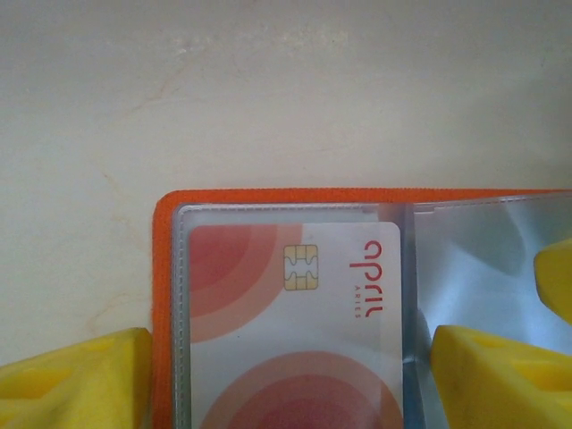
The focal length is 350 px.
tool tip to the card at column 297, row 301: 1.2 centimetres.
